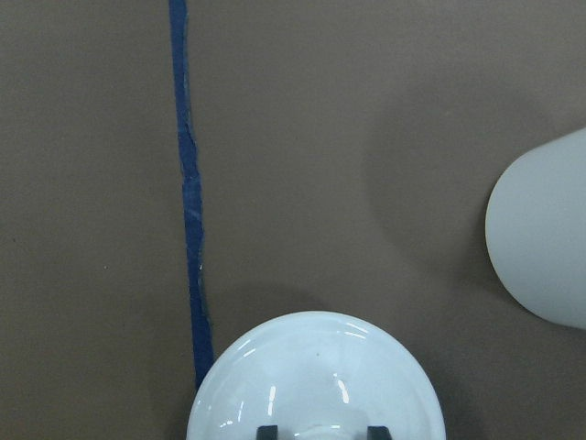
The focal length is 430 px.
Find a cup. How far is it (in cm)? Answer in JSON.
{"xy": [545, 237], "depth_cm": 17.9}
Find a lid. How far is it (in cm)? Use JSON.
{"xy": [316, 376], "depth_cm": 18.5}
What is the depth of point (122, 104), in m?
0.219
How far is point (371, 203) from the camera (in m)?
0.225
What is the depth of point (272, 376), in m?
0.184
